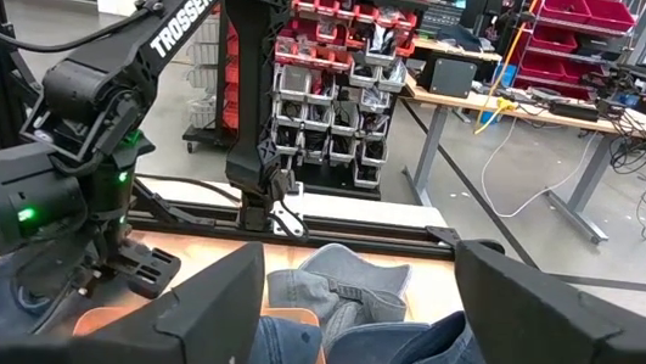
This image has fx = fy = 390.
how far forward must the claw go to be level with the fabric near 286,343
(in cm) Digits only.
22.5
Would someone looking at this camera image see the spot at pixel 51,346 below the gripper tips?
Yep.
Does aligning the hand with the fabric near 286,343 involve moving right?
Nope.
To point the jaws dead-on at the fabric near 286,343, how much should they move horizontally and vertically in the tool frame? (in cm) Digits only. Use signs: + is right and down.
-4.5, 23.4
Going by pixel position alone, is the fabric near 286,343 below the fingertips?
Yep.
